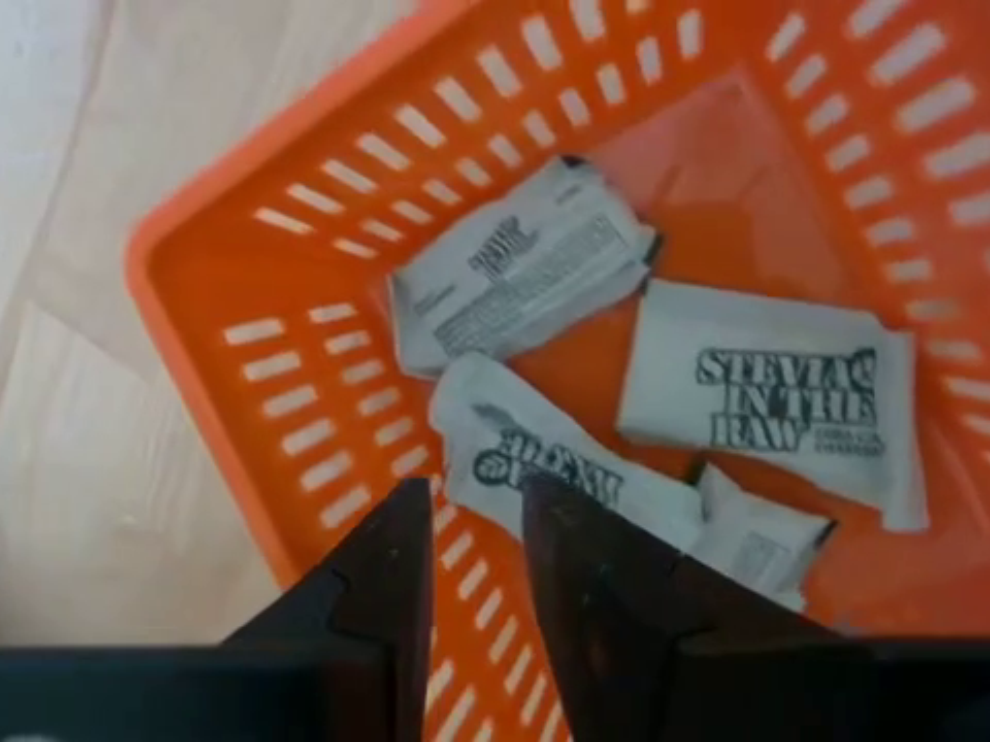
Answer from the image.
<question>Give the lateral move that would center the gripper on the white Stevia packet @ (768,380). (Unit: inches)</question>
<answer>right: 2.2 inches</answer>
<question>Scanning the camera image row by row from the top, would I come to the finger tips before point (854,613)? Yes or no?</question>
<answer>yes</answer>
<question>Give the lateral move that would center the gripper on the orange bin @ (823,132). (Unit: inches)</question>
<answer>right: 2.3 inches</answer>
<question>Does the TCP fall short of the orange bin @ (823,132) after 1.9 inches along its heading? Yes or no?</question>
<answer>no</answer>
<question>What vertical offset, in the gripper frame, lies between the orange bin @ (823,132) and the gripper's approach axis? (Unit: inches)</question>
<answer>up: 2.2 inches</answer>
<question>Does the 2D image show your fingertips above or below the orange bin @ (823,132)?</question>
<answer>below</answer>
